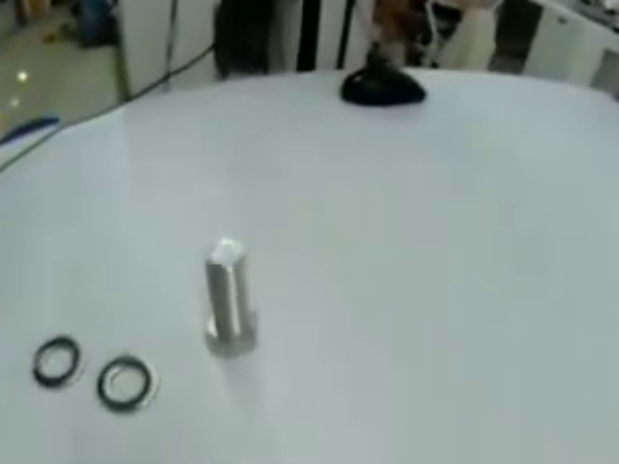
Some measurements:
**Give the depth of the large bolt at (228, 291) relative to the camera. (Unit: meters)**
Roughly 0.203 meters.

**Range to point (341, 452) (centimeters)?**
Roughly 19.3 centimeters.

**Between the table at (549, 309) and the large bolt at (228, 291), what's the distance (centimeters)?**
Roughly 23.1 centimeters.

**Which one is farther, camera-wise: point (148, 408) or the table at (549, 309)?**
The table at (549, 309).

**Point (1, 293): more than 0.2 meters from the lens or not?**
Yes.

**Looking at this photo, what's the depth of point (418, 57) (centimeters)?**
Roughly 205.5 centimeters.

